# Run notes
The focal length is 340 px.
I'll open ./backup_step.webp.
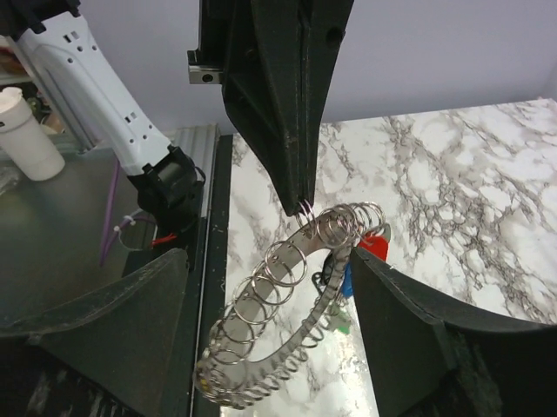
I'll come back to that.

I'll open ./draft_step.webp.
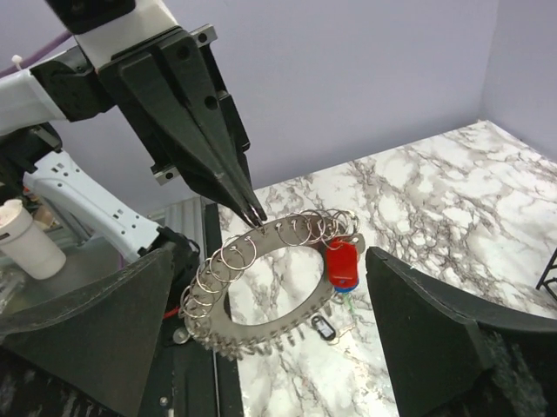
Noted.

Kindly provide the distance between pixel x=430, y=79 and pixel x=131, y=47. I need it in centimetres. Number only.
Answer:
76.3
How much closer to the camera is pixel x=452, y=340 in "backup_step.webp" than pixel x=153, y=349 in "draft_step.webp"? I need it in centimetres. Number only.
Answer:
6.6
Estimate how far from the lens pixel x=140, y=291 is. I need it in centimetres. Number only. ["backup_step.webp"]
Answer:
9.9
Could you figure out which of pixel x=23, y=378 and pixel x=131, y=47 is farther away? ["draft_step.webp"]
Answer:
pixel x=131, y=47
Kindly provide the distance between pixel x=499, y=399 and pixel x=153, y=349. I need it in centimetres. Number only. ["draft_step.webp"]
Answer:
10.9
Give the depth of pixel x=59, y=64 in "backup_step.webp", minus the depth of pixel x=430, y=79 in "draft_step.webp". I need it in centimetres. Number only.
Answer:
-40.6
